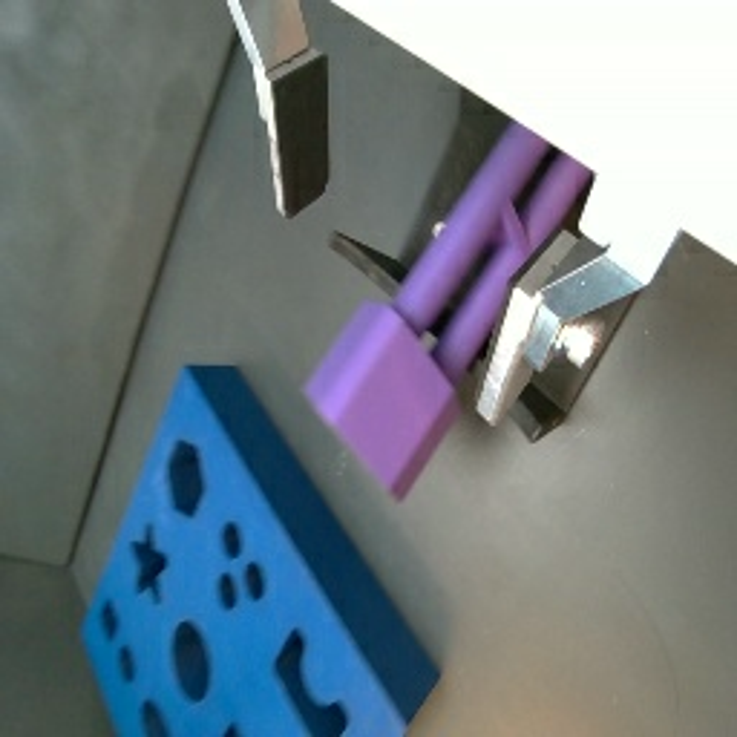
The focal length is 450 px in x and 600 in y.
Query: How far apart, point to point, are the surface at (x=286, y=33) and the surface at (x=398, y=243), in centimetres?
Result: Roughly 17.1 cm in a straight line.
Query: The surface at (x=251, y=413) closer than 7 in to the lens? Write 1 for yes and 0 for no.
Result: 0
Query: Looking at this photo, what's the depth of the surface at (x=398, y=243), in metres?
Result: The camera is 0.289 m from the surface at (x=398, y=243).
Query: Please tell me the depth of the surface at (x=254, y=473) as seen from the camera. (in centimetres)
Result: Approximately 29.3 cm.
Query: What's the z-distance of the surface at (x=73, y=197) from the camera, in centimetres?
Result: Somewhere near 37.7 cm.
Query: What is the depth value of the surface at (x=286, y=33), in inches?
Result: 4.9 in, roughly.
